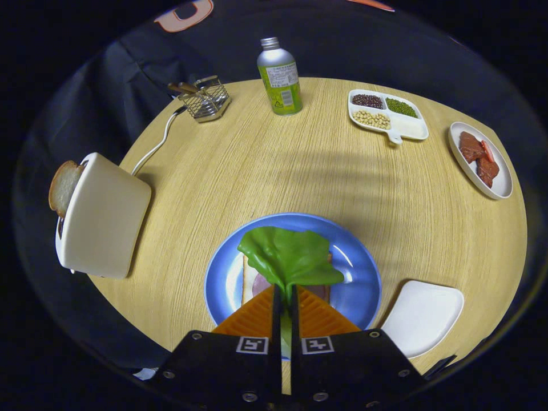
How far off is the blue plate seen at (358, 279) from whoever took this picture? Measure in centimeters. about 17.8 cm
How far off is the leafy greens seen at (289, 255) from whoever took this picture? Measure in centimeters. about 15.4 cm
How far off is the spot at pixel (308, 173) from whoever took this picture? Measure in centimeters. about 26.7 cm
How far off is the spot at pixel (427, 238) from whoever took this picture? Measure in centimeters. about 18.4 cm
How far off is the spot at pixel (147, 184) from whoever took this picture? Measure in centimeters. about 31.4 cm
